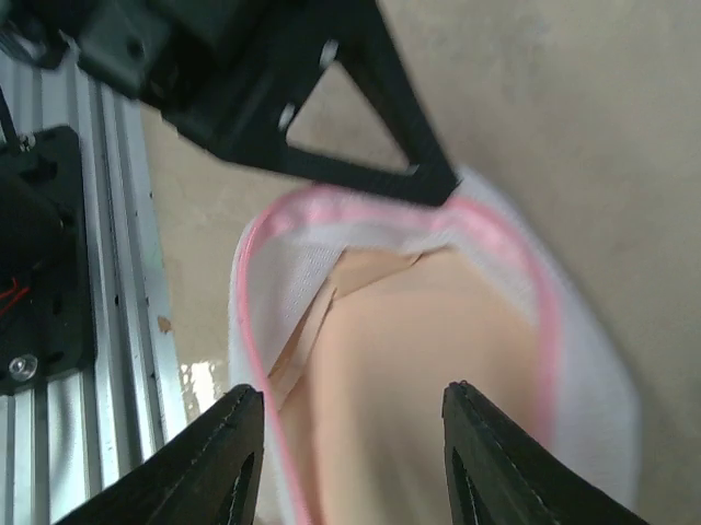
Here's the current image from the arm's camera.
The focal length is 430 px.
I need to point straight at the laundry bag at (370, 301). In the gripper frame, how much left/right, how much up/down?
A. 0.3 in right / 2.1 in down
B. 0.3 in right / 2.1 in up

A

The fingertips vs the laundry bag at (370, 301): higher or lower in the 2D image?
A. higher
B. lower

B

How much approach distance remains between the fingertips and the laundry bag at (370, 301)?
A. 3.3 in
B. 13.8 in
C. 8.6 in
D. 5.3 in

D

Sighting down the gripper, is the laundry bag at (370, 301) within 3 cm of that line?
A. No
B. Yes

A

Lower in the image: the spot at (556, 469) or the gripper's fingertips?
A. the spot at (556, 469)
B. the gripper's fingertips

A

